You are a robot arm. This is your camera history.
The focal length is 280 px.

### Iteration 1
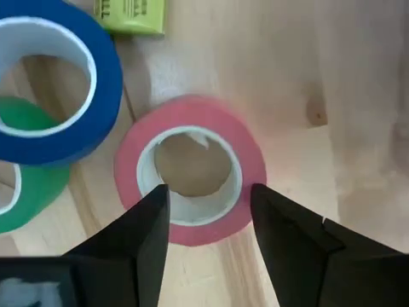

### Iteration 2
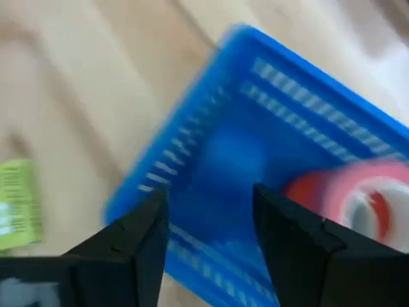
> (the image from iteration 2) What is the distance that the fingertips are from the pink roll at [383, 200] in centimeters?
9.5 centimeters
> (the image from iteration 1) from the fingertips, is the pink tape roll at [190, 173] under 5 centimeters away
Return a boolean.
true
